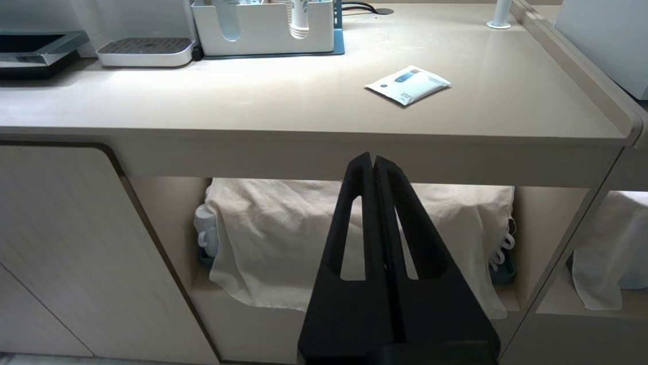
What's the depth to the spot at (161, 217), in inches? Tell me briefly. In camera coordinates, the spot at (161, 217) has a depth of 31.4in.
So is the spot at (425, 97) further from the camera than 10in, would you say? Yes.
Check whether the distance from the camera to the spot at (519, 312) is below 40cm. No.
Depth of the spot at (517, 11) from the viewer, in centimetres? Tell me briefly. The spot at (517, 11) is at a depth of 92.7cm.
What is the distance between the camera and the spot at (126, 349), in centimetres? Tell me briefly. The spot at (126, 349) appears at a camera distance of 114.8cm.
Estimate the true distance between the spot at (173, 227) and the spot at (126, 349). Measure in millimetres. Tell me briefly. The distance separating the spot at (173, 227) and the spot at (126, 349) is roughly 572mm.
